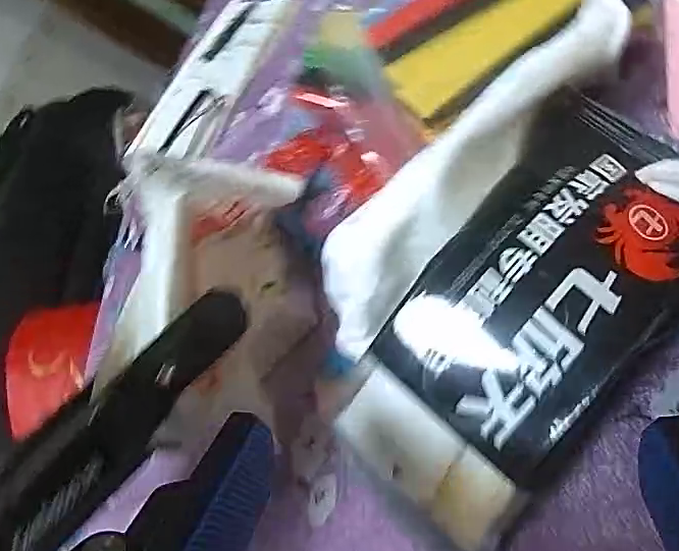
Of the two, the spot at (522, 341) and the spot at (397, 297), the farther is the spot at (397, 297).
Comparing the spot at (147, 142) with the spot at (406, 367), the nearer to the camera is the spot at (406, 367).
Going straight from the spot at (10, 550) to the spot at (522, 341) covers 14 cm.
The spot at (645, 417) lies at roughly 14 cm from the camera.
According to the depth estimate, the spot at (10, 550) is 13 cm from the camera.
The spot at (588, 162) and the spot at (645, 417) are 7 cm apart.
